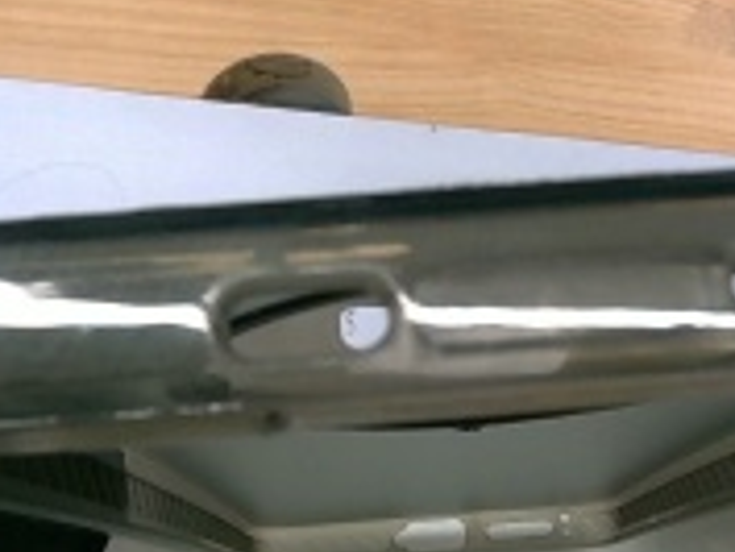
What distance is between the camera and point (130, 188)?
259 millimetres

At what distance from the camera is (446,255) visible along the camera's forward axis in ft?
0.153

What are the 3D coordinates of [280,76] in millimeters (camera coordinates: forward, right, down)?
(310, -29, -67)

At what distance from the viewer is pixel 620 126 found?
286 millimetres

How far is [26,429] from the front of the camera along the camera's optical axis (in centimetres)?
4.7

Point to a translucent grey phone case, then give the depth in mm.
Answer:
(458, 325), 46 mm

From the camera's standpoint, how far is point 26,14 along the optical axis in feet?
1.032

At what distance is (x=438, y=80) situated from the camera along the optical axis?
297mm

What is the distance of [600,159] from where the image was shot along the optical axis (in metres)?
0.260

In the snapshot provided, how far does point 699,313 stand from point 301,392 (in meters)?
0.021

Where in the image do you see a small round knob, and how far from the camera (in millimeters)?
[276, 80], 310 millimeters

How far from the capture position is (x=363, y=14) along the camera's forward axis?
0.311m

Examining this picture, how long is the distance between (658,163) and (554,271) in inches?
9.13

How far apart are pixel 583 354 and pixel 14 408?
2.9 cm

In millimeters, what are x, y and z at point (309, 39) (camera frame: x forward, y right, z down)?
(307, -19, -79)
